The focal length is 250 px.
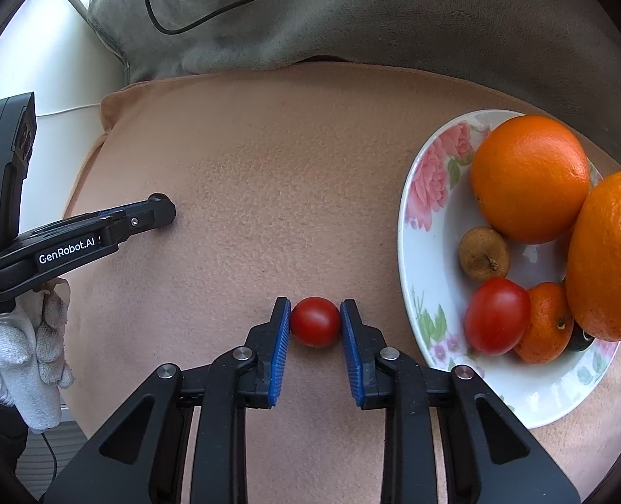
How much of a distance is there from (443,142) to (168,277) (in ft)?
0.639

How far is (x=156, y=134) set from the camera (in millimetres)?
212

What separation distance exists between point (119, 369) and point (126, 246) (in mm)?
110

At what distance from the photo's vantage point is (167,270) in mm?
162

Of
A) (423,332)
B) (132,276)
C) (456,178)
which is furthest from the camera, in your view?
(132,276)

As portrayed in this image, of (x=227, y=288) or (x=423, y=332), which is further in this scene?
(x=227, y=288)

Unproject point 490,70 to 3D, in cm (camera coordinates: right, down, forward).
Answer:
(12.8, -12.7, 10.6)

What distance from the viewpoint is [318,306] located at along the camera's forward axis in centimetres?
11.4

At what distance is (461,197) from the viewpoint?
114mm

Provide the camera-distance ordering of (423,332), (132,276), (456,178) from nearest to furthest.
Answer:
(423,332) < (456,178) < (132,276)

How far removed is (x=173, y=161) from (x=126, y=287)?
0.389ft

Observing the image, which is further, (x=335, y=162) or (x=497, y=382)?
(x=335, y=162)

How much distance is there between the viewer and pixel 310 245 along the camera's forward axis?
14.1 cm

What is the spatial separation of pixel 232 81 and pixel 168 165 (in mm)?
107

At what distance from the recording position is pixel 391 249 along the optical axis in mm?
130

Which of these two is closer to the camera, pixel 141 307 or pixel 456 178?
pixel 456 178

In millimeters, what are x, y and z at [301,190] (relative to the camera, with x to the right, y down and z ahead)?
(-5, -38, 151)

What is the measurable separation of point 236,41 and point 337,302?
24.3 centimetres

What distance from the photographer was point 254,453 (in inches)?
4.39

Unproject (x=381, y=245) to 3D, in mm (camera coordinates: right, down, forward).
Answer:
(38, -3, 131)

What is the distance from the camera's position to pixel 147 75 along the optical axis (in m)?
0.221

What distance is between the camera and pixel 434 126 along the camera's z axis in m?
0.140

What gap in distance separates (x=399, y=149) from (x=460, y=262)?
0.264 feet
